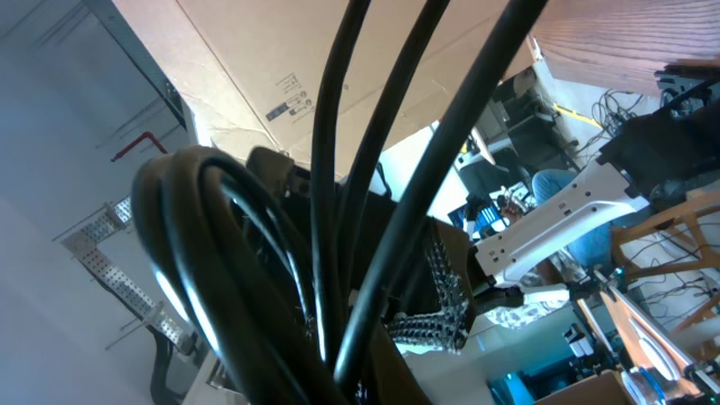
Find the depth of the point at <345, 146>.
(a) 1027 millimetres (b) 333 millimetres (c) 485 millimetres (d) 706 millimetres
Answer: (a)
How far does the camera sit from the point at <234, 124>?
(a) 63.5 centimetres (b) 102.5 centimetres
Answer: (b)
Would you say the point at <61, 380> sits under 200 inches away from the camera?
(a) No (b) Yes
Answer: (b)
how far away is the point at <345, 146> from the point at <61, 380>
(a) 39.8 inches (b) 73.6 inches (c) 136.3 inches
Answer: (c)
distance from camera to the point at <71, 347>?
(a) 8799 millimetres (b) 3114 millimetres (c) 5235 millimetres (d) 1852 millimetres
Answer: (b)
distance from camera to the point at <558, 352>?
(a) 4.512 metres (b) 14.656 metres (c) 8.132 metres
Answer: (a)
